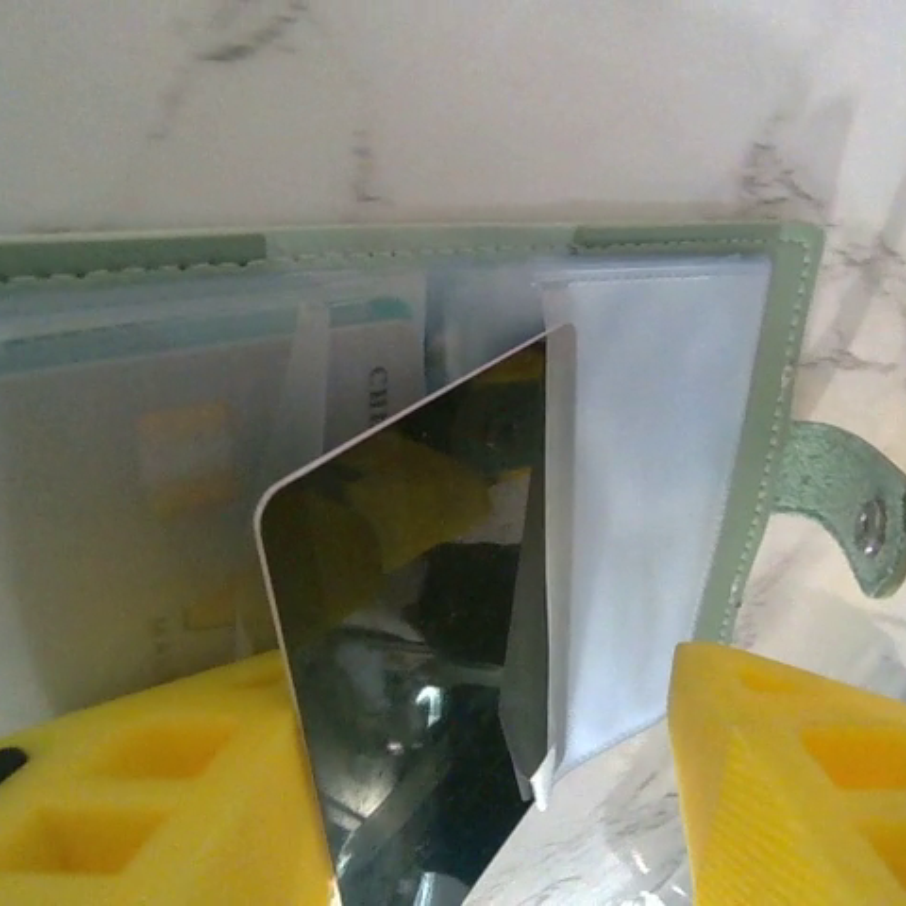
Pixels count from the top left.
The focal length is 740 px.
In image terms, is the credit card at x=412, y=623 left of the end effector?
Yes.
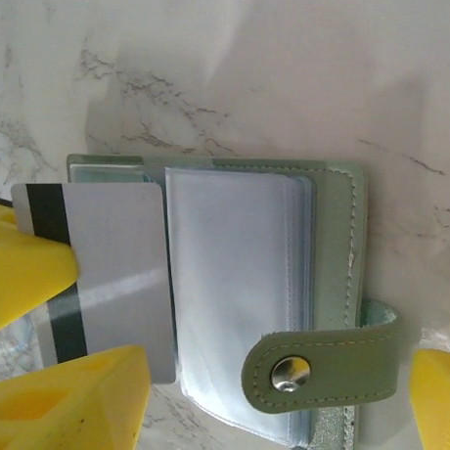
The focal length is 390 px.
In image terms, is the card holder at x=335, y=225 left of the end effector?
No.
